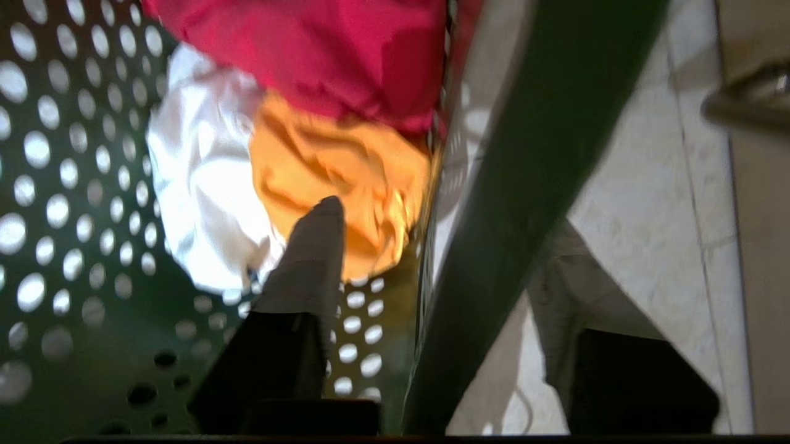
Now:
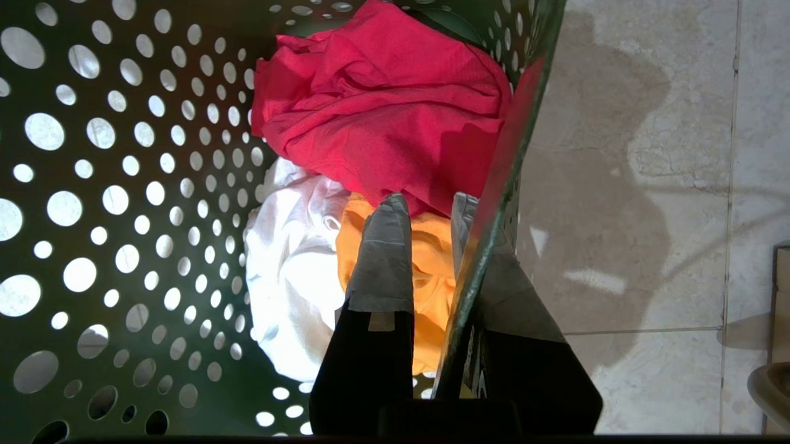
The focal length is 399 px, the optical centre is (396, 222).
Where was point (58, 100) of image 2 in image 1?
out of view
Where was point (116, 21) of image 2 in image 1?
out of view
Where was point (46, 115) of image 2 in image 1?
out of view
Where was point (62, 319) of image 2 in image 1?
out of view
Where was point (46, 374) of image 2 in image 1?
out of view
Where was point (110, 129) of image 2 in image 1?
out of view
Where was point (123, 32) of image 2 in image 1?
out of view
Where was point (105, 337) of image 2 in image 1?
out of view
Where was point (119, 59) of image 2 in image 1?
out of view
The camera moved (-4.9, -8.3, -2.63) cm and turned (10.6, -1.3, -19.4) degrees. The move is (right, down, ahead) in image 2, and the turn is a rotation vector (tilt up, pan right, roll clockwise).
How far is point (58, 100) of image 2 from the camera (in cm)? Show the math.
Match in image 1: out of view, so can't triangulate
Depth ≈ 16.0 cm
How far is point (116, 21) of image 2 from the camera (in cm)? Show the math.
Match in image 1: out of view, so can't triangulate
Depth ≈ 17.7 cm
